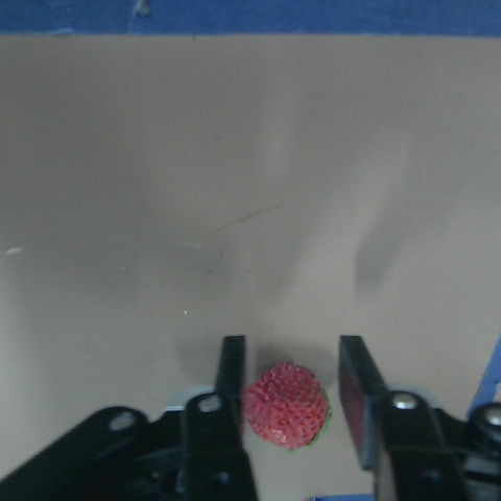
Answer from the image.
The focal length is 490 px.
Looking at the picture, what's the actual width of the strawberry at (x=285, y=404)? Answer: ~1 in
